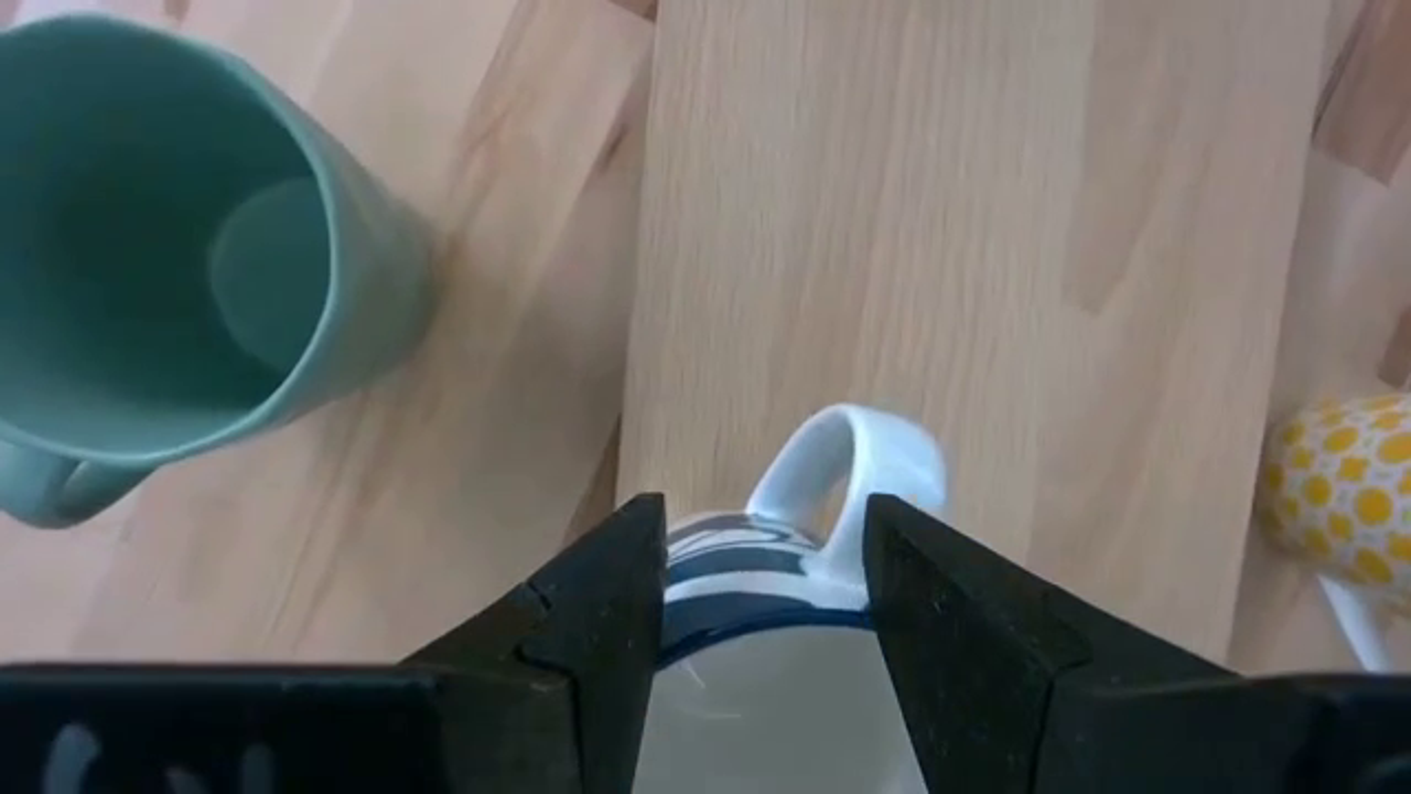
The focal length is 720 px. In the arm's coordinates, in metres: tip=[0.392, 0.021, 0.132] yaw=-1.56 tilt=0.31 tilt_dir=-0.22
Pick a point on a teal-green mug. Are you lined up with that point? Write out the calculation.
Teal-green mug: pixel (217, 256)
Spot straight below the gripper: (722, 455)
Gap right in the image ≈ -0.156 m
Gap up in the image ≈ 0.061 m
Image right, in the arm's axes = (cos(yaw), sin(yaw)) = (cos(-1.56), sin(-1.56)) = (0.011, -1.000)
Image up, in the arm's axes = (-sin(yaw), cos(yaw)) = (1.000, 0.011)
Move = gap right × image right + gap up × image up = -0.156 × (0.011, -1.000) + 0.061 × (1.000, 0.011) = (0.059, 0.157) m
Target = tip + move = (0.392, 0.021) + (0.059, 0.157) = (0.451, 0.178) m
Length of the move = √(0.059² + 0.157²) = 0.168 m
Lined up (within 0.02 m)? 0.168 ≥ 0.02, so no
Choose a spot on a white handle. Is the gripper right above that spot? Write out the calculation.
White handle: pixel (1350, 607)
Spot straight below the gripper: (722, 455)
Gap right in the image ≈ 0.218 m
Gap up in the image ≈ -0.058 m
Image right, in the arm's axes = (cos(yaw), sin(yaw)) = (cos(-1.56), sin(-1.56)) = (0.011, -1.000)
Image up, in the arm's axes = (-sin(yaw), cos(yaw)) = (1.000, 0.011)
Move = gap right × image right + gap up × image up = 0.218 × (0.011, -1.000) + (-0.058) × (1.000, 0.011) = (-0.056, -0.219) m
Target = tip + move = (0.392, 0.021) + (-0.056, -0.219) = (0.336, -0.198) m
Length of the move = √((-0.056)² + (-0.219)²) = 0.226 m
Lined up (within 0.02 m)? 0.226 ≥ 0.02, so no
